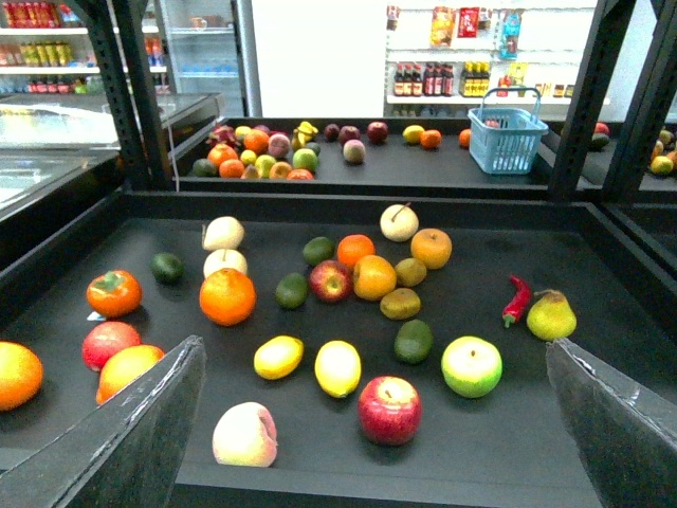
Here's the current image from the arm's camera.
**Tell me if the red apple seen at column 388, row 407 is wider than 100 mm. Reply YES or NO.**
NO

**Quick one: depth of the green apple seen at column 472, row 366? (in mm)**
581

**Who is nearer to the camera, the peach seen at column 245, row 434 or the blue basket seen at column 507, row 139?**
peach

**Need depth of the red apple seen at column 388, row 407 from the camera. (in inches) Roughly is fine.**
20

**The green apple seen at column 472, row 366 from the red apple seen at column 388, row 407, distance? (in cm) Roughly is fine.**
14

